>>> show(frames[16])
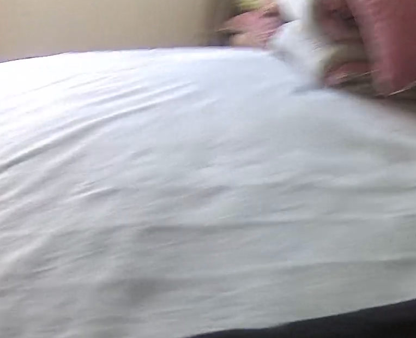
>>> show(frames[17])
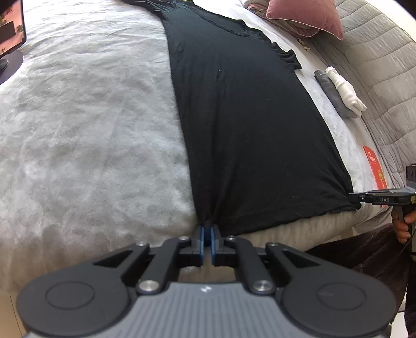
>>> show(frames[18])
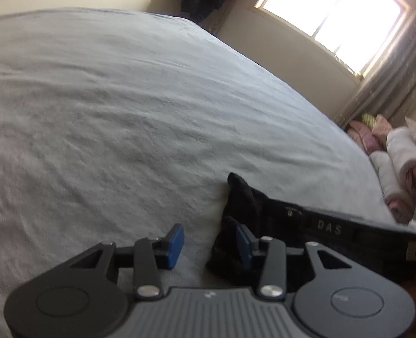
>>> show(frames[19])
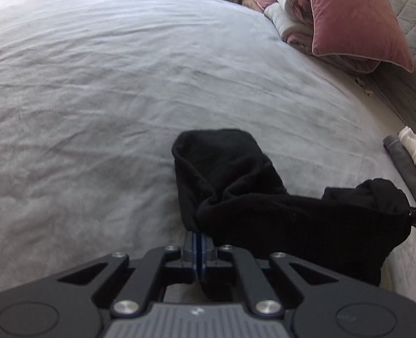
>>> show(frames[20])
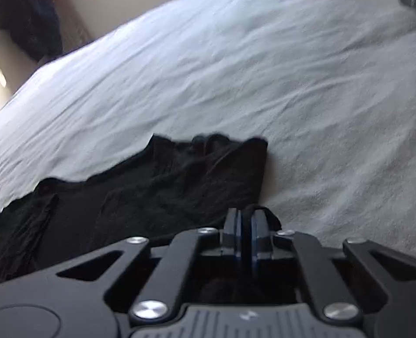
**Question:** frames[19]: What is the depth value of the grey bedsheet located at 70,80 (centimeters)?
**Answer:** Approximately 28.4 cm

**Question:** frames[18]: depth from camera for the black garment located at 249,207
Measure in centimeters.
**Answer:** Approximately 18.9 cm

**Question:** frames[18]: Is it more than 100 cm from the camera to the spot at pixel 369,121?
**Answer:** Yep

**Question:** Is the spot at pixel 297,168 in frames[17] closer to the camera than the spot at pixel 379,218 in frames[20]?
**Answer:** Nope

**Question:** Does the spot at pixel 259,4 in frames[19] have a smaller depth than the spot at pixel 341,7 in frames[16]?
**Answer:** Nope

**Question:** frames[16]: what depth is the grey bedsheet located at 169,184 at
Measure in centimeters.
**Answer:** Approximately 35.4 cm

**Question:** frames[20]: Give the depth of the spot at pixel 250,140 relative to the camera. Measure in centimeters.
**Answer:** Approximately 21.6 cm

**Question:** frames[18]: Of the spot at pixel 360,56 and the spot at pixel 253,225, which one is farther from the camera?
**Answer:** The spot at pixel 360,56

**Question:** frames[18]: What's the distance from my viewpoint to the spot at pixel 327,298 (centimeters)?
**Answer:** Approximately 4.7 cm

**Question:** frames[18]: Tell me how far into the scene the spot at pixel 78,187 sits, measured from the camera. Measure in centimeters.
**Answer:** Approximately 14.0 cm

